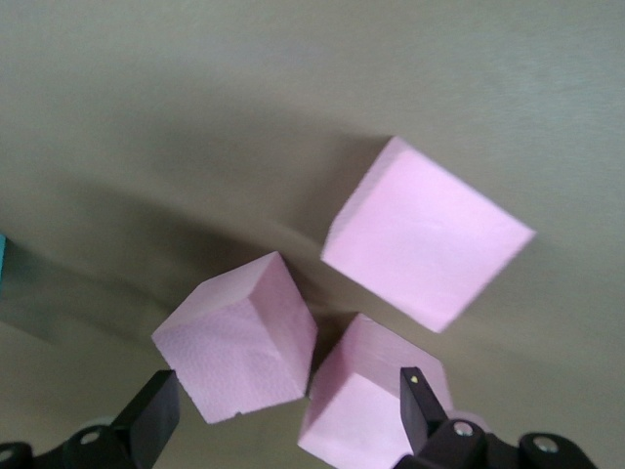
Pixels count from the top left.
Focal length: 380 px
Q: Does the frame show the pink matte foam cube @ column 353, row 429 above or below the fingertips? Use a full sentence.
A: The pink matte foam cube @ column 353, row 429 appears below the fingertips in the frame.
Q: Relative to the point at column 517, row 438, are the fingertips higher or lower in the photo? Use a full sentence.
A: The fingertips are higher in the photo.
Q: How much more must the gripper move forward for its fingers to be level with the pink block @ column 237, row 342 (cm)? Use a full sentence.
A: Projected onto the approach axis, the distance from the fingertips to the pink block @ column 237, row 342 comes to 1.6 centimetres.
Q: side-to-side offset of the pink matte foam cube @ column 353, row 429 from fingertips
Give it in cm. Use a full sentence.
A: Compared with the fingertips, the pink matte foam cube @ column 353, row 429 sits off to the side by 3.0 centimetres to the right.
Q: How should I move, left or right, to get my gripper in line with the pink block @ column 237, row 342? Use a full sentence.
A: To bring the tool in line with the pink block @ column 237, row 342, nudge it left.
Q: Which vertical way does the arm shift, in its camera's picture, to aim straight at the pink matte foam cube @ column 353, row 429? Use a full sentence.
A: As shown by the wrist cam, the gripper reaches the pink matte foam cube @ column 353, row 429 in aim by moving down.
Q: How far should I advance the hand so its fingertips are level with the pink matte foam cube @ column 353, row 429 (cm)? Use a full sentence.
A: The pink matte foam cube @ column 353, row 429 lies ahead of the gripper tips, along the gripper axis, by 2.1 centimetres.
